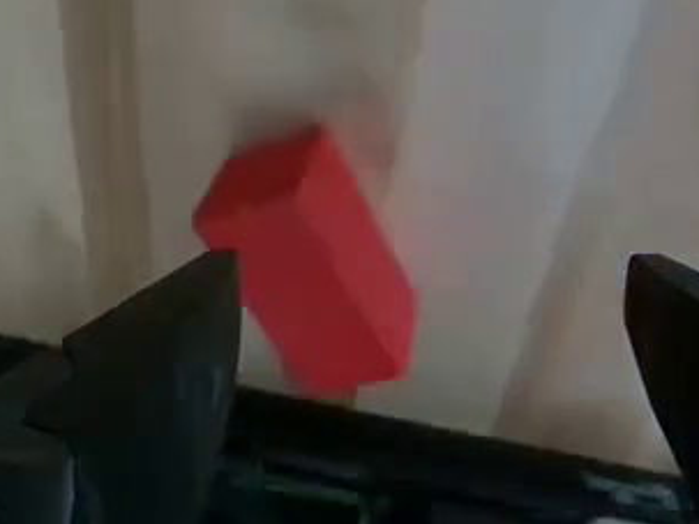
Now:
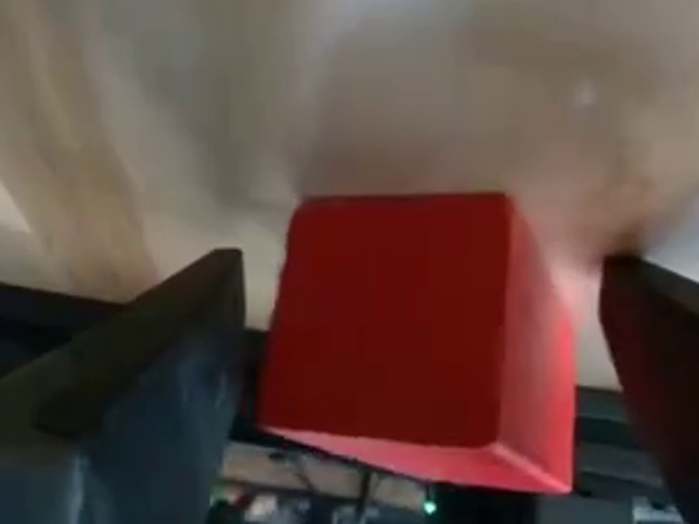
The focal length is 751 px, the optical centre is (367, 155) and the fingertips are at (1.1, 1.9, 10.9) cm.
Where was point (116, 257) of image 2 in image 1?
[135, 269]
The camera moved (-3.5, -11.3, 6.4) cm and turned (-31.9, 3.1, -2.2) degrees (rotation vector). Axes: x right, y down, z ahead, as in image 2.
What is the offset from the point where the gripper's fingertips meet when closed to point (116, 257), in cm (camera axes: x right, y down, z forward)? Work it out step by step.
In image 1: (135, 269)
Lens distortion: small
With the camera's turn undone = (135, 269) rotated by (31.9, -3.1, 2.2) degrees = (72, -181)
Shift in y = -181 - 257 = -438 px
Pixels from centre = -181 - 155 = -336 px
Depth = (focal length × move down - pixels from centre × move ahead) / shift = (751 × (-11.3) - (-336) × 6.4) / (-438) = (-8486.3 - (-2150.4)) / (-438) = -6335.9 / (-438) = 14.5 cm
Right of the camera = (x - centre x) × depth / focal length = (116 - 367) × 14.5 / 751 = -4.8 cm
Down from the camera = (y - centre y) × depth / focal length = (257 - 155) × 14.5 / 751 = 2.0 cm
Offset = (right, down, depth) - fingertips = (-4.8, 2.0, 14.5) - (1.1, 1.9, 10.9) = (-5.9, 0.1, 3.6) cm
Is that point where the fingertips would close? no
